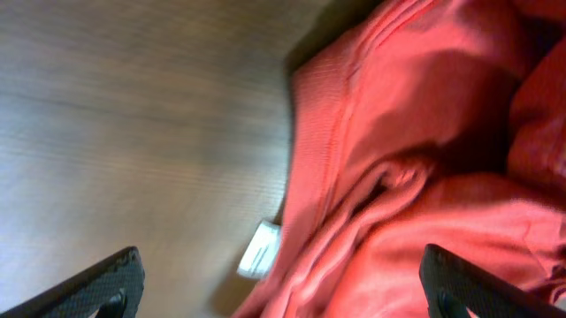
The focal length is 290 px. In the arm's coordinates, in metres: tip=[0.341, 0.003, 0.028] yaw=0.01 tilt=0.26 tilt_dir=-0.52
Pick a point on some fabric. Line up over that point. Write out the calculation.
Fabric: pixel (411, 177)
Going straight down, the gripper lands at: (262, 187)
Error right in the image ≈ 0.066 m
Error up in the image ≈ 0.003 m
Image right, in the arm's axes = (cos(yaw), sin(yaw)) = (cos(0.01), sin(0.01)) = (1.000, 0.010)
Image up, in the arm's axes = (-sin(yaw), cos(yaw)) = (-0.010, 1.000)
Move = error right · image right + error up · image up = 0.066 · (1.000, 0.010) + 0.003 · (-0.010, 1.000) = (0.066, 0.004) m
Goal = tip + move = (0.341, 0.003) + (0.066, 0.004) = (0.407, 0.007) m
Distance to move = √(0.066² + 0.004²) = 0.066 m
Already lined up (within 0.02 m)? 0.066 ≥ 0.02, so no
